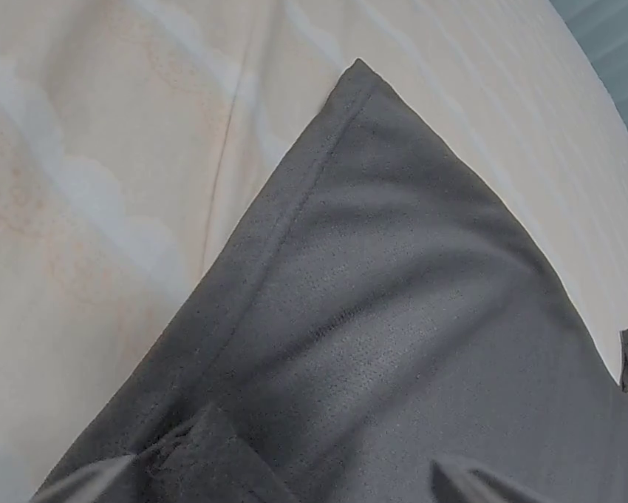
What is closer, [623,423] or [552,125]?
[623,423]

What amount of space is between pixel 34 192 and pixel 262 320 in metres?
0.08

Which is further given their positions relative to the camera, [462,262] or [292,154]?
[462,262]

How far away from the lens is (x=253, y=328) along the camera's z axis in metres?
0.12

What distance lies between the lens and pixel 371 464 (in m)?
0.13

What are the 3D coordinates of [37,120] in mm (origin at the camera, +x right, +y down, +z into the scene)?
(-86, -43, 101)

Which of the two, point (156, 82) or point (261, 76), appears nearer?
point (156, 82)

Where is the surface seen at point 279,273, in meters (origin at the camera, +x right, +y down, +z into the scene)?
(-0.012, 0.007, 0.132)

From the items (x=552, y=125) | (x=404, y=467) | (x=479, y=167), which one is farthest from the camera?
(x=552, y=125)

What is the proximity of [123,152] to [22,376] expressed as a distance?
7.6 cm

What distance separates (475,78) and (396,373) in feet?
0.87

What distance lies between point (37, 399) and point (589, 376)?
1.158ft

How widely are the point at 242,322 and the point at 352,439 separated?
58 millimetres

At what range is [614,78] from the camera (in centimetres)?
115.1

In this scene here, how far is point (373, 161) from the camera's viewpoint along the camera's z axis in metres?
0.17

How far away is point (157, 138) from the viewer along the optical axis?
4.92 inches

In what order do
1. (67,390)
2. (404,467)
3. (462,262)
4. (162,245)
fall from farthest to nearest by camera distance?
(462,262) > (404,467) > (162,245) > (67,390)

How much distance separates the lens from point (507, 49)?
1.289ft

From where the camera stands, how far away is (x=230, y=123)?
14.3cm

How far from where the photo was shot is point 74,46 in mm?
114

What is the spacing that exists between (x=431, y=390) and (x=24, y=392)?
0.15 metres

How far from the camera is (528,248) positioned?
232 mm

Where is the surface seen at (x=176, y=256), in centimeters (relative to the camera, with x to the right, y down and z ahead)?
(-4.3, 0.1, 11.8)
